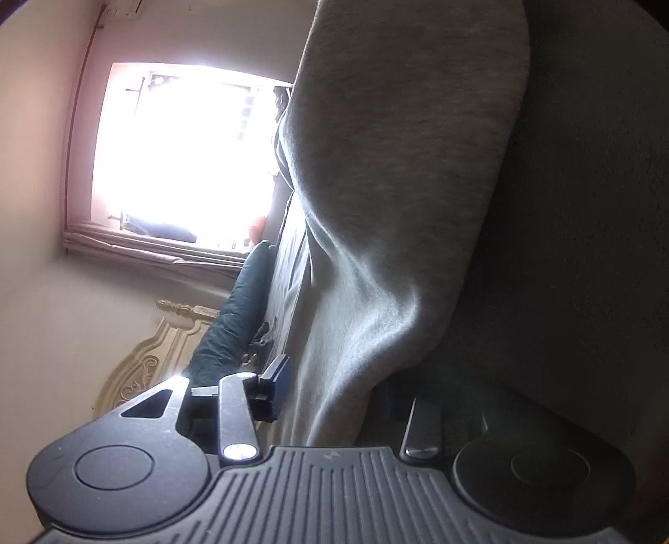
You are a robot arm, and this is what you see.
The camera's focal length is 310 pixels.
Need depth of pixel x=157, y=371 from the camera. -> ~156 cm
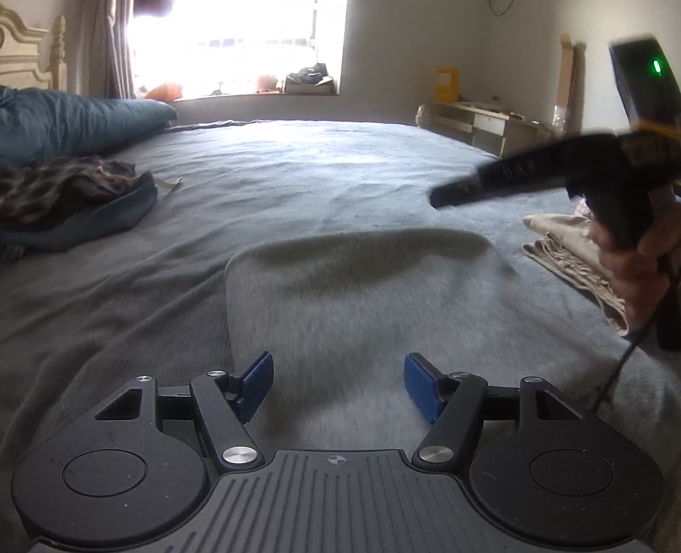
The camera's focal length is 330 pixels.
Need depth of pixel x=217, y=323 from the camera. -> ~24 cm
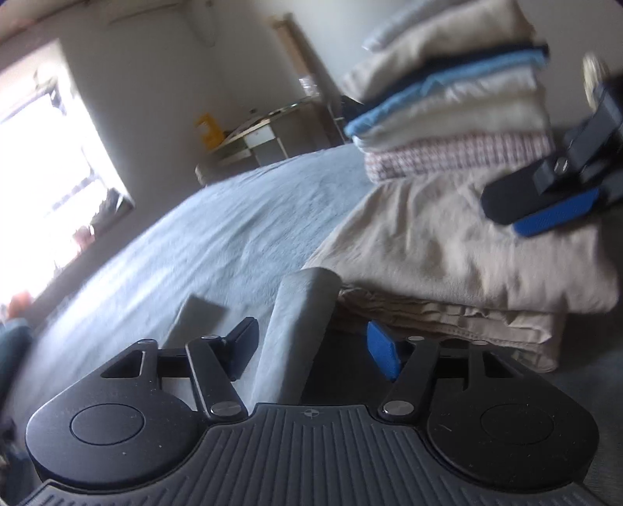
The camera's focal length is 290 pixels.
Need depth of pixel x=269, y=121 from the camera. -> ~156 cm
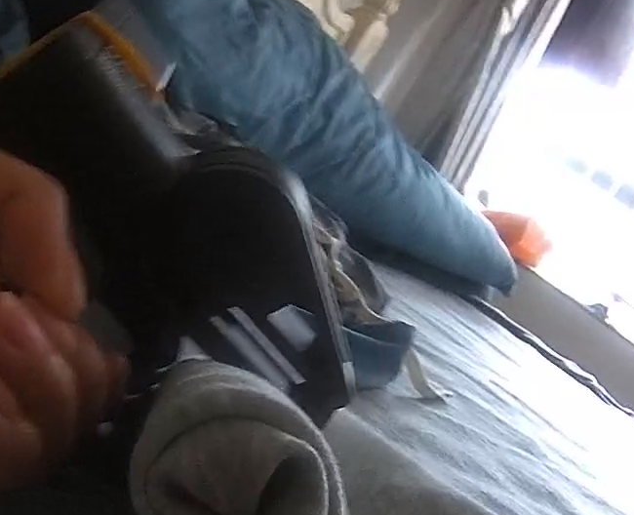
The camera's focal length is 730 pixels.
Need depth of pixel x=59, y=162 from the camera. -> ~18 cm
